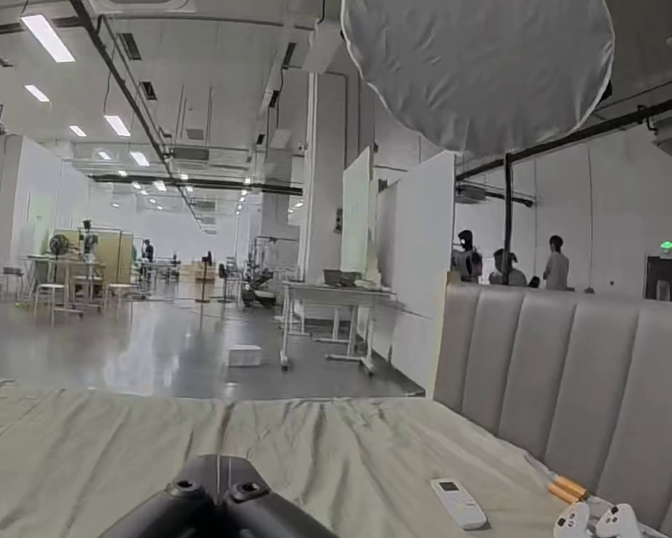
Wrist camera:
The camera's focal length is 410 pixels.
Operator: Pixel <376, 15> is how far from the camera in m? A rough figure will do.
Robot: About 1.1 meters
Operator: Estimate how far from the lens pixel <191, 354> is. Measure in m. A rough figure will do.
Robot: About 3.6 meters
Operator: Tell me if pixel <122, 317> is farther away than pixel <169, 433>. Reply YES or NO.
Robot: YES
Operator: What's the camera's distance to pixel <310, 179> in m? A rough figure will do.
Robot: About 6.3 meters
